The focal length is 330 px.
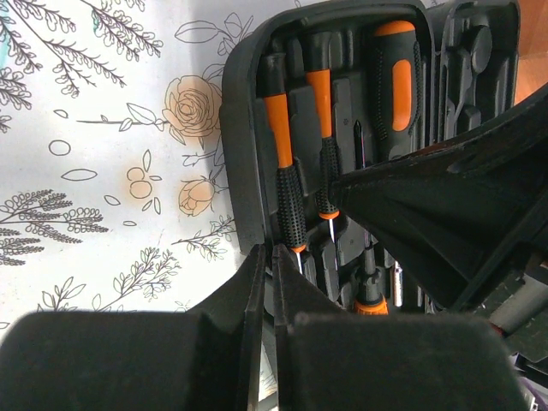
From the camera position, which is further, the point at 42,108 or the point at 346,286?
the point at 346,286

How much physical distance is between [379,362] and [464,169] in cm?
9.7

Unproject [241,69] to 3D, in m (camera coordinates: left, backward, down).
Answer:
(0.014, -0.133, -0.056)

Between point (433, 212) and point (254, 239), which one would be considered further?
point (254, 239)

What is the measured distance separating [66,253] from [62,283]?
0.012 m

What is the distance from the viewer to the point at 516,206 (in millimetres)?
94

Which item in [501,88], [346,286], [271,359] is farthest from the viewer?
[501,88]

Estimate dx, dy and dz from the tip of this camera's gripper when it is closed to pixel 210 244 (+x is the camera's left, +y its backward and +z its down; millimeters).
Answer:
(29, -16, -1)

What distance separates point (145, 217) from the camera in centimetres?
14.1

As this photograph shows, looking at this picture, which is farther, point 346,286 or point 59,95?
point 346,286

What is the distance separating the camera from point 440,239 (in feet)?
0.428

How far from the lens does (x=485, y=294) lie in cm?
11.1

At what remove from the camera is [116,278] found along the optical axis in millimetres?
138

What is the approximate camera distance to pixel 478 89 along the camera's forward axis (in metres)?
0.287

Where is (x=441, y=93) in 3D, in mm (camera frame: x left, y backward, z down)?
(-112, -224, -79)

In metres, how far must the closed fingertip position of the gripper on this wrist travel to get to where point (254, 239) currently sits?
0.010

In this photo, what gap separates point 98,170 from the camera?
0.411 ft

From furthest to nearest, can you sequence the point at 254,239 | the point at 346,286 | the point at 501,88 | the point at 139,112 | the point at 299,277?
1. the point at 501,88
2. the point at 346,286
3. the point at 254,239
4. the point at 139,112
5. the point at 299,277

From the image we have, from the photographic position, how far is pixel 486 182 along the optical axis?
102mm

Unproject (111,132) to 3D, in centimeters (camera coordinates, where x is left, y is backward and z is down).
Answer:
(6.2, -12.5, -2.9)

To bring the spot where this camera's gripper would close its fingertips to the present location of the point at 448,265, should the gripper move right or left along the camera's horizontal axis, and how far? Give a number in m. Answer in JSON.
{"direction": "right", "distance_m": 0.074}

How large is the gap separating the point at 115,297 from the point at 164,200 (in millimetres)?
46

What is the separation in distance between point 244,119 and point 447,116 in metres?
0.175

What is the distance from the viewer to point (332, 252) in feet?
0.625

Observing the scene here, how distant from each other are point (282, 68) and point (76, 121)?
0.082 meters

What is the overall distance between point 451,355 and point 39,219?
0.132 metres

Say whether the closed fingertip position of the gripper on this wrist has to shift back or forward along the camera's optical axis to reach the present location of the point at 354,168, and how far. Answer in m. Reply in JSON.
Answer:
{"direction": "forward", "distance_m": 0.043}
